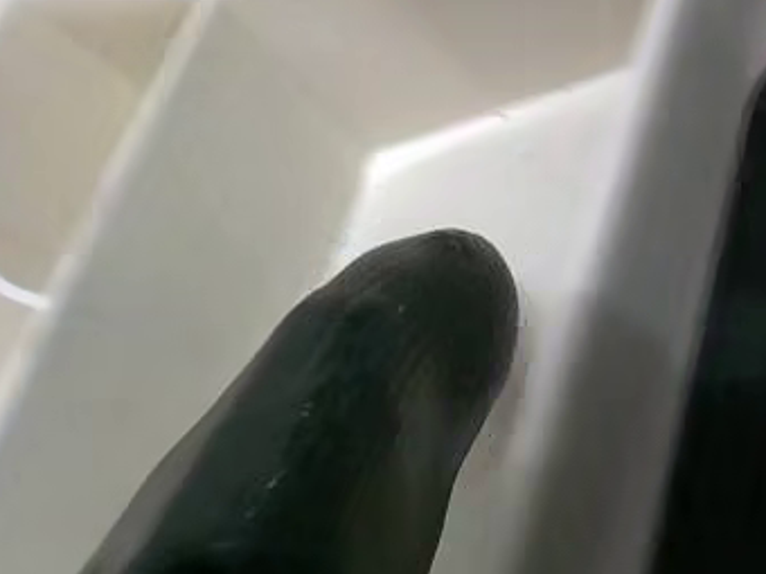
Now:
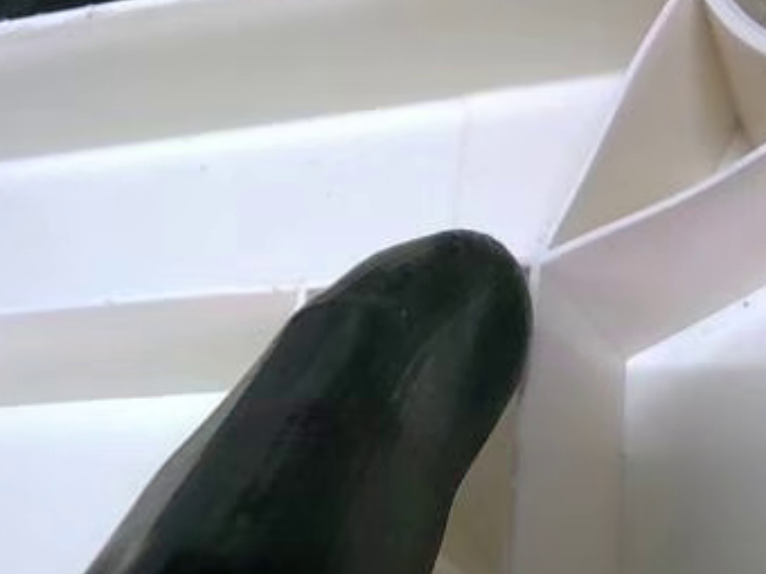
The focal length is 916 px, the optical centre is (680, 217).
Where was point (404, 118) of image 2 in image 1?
out of view
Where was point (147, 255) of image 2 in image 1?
out of view
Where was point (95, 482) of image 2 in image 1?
out of view
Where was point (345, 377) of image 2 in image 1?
on the gripper
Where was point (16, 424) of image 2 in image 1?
out of view
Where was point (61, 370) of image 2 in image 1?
out of view
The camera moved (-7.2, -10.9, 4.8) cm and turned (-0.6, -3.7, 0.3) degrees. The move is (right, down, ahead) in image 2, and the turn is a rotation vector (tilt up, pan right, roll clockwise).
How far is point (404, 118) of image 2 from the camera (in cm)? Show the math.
Same point in image 1: out of view, so can't triangulate
Estimated depth ≈ 14.4 cm
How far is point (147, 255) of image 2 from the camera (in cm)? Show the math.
Same point in image 1: out of view, so can't triangulate
Estimated depth ≈ 14.5 cm
